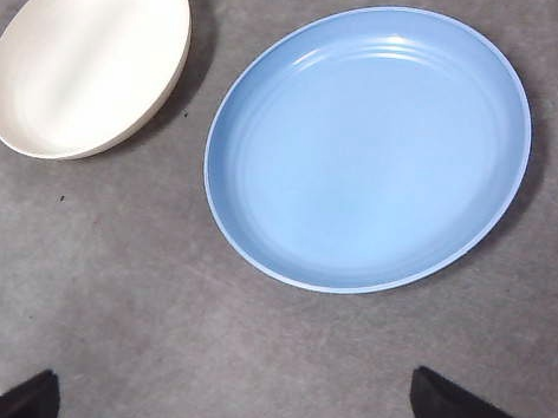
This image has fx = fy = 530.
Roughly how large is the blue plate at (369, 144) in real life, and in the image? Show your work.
Physical span ≈ 19.8 cm
Edges: (209, 202), (525, 97)
Apparent span = √((525 - 209)² + (202 - 97)²) = 333 px
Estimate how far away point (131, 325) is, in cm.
37.6
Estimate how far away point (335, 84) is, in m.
0.375
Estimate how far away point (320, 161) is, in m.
0.361
